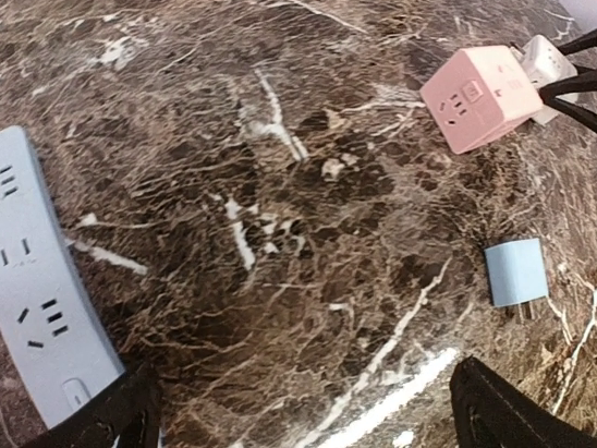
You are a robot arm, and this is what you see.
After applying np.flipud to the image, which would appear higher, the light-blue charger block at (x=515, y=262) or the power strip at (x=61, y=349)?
the power strip
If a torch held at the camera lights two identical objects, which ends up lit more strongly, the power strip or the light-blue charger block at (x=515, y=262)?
the power strip
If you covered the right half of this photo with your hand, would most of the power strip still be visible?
yes
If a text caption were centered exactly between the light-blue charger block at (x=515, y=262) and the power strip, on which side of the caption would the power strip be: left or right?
left
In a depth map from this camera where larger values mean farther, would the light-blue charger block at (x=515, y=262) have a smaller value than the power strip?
no
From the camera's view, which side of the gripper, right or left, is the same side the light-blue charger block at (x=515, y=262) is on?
right
